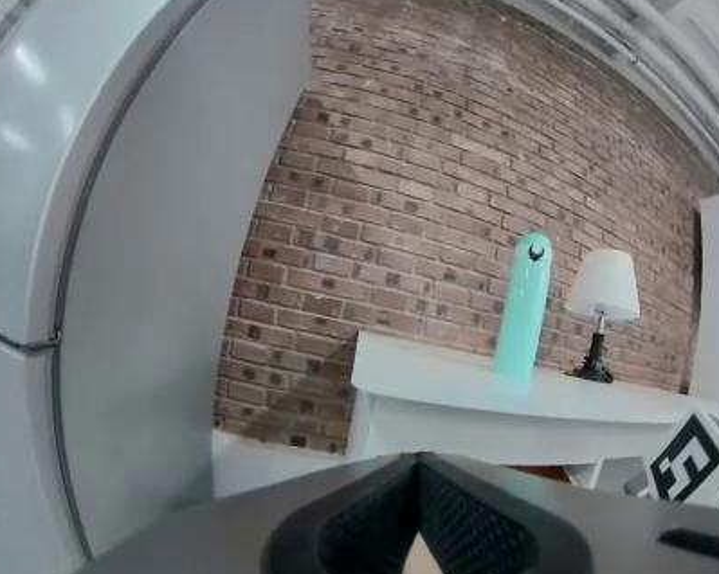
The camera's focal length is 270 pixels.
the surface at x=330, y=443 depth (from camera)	732mm
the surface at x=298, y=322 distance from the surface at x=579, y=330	984mm
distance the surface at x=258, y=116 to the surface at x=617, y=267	943mm
